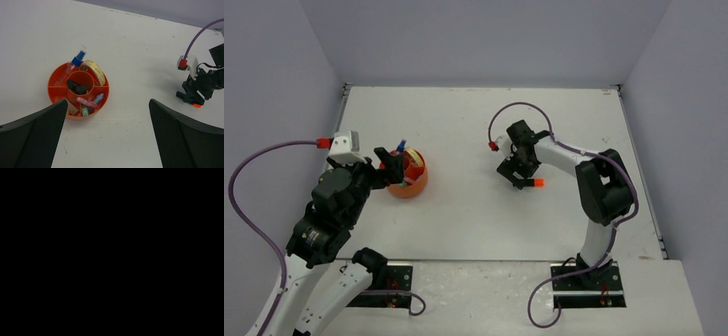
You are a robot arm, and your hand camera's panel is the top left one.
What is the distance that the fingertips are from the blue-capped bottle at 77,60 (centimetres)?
22 cm
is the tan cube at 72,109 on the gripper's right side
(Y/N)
N
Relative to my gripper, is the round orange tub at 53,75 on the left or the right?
left
